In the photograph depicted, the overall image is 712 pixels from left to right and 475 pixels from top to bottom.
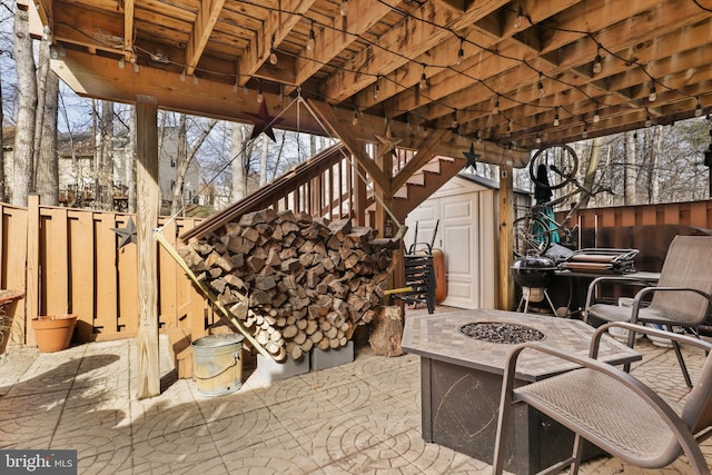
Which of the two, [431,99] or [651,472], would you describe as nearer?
[651,472]

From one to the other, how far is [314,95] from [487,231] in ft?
11.0

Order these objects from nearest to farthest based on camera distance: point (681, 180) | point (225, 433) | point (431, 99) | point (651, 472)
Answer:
point (651, 472), point (225, 433), point (431, 99), point (681, 180)

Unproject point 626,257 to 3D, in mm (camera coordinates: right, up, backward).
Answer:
(3047, -225, -3863)

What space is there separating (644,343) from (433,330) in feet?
9.84

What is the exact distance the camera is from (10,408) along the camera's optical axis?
237 centimetres

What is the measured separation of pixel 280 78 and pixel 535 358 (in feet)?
8.56

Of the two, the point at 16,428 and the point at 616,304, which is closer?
the point at 16,428

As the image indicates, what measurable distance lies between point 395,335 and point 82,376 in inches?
109

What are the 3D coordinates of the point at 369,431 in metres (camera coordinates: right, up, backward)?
(0.08, -1.14, -2.03)

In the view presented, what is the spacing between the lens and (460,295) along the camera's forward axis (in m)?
5.60

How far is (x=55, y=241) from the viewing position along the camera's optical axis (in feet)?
12.1

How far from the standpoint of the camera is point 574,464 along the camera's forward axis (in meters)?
1.42

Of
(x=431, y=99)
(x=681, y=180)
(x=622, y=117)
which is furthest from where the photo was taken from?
(x=681, y=180)

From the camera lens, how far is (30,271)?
11.6 feet

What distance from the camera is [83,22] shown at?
215cm

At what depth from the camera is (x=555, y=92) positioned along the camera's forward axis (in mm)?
3221

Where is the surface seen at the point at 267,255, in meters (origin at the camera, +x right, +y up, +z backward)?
(-0.75, -0.15, -2.89)

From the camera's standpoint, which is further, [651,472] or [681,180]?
[681,180]

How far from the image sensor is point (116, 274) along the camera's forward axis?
4.00 meters

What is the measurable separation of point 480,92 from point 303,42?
1706mm

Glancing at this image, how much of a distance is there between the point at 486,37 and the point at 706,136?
26.9ft

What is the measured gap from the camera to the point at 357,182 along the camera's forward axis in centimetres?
401
